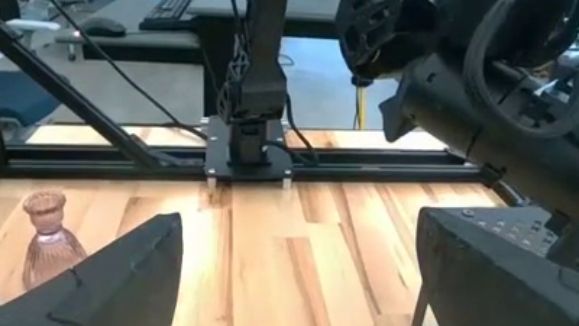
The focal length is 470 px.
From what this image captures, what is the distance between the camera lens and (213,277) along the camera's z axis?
501 mm

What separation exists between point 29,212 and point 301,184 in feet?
1.196

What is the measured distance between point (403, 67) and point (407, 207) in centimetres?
38.2

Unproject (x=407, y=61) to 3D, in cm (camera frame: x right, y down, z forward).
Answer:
(7.3, -6.4, 29.8)

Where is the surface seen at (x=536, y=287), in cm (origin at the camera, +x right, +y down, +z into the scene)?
(3.6, 1.8, 7.1)

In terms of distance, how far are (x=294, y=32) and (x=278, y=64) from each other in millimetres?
612

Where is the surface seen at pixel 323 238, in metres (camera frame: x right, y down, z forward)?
(0.040, 0.091, 0.579)

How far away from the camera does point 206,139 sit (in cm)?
76.7

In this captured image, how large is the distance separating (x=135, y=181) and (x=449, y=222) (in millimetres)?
610

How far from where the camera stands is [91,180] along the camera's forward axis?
649 mm

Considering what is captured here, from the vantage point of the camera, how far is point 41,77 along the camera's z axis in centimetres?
57.4

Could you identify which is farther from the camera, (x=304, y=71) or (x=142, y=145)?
(x=304, y=71)

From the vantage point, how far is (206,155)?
713 millimetres

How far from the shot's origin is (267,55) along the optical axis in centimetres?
58.8

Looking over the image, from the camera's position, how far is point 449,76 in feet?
0.847

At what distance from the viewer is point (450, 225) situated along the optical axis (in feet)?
0.319

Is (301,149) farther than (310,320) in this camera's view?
Yes

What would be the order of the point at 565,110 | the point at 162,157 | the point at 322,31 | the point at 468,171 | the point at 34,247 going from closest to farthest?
1. the point at 565,110
2. the point at 34,247
3. the point at 162,157
4. the point at 468,171
5. the point at 322,31

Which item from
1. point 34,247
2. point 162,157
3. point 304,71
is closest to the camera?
point 34,247

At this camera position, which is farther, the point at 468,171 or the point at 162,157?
the point at 468,171

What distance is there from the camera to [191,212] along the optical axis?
602 mm

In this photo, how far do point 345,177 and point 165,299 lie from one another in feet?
2.041

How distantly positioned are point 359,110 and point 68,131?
2.744 feet
